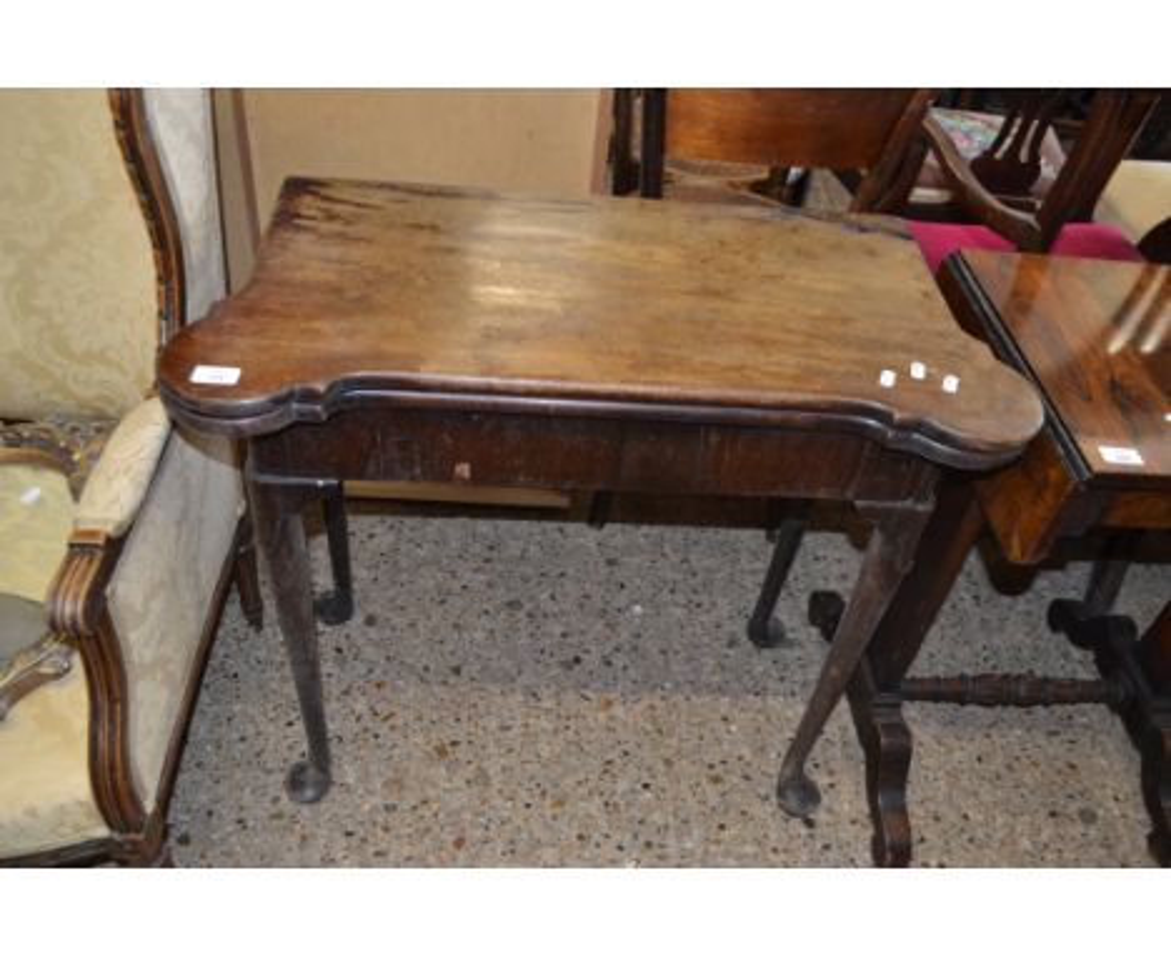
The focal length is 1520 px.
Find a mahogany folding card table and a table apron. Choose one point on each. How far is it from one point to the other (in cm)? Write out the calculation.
Mahogany folding card table: at (589, 374), depth ~ 144.6 cm
Table apron: at (586, 454), depth ~ 150.0 cm
Difference in the image plane ~ 7.5 cm
Depth difference = 150.0 - 144.6 = 5.4 cm
Distance = sqrt(difference in the image plane**2 + depth difference**2) = sqrt(7.5**2 + 5.4**2) = 9.2 cm
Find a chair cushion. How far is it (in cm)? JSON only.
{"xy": [992, 241], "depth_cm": 232.5}
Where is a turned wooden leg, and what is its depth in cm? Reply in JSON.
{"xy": [294, 621], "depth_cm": 168.8}
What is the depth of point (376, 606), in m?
2.184
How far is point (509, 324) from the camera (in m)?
1.511
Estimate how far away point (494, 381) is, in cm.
142.7
